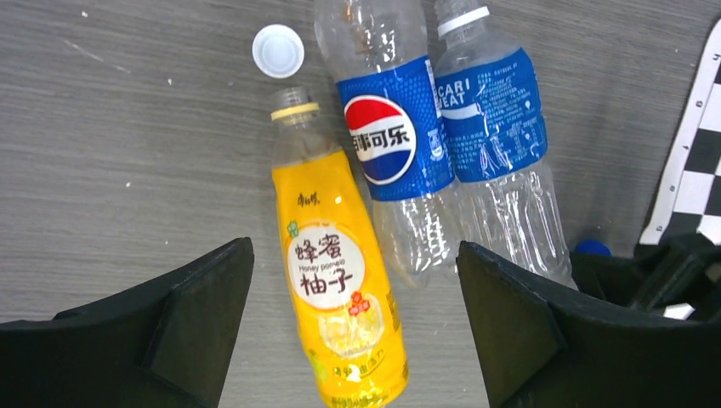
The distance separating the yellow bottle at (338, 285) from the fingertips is 8.1 centimeters.
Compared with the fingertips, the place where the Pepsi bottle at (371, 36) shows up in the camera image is higher.
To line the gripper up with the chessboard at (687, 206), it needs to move 30.2 centimeters right.
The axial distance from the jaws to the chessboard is 13.0 centimeters.
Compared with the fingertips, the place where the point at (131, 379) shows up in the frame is lower.
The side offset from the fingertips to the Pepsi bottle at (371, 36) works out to 1.0 centimeters right.
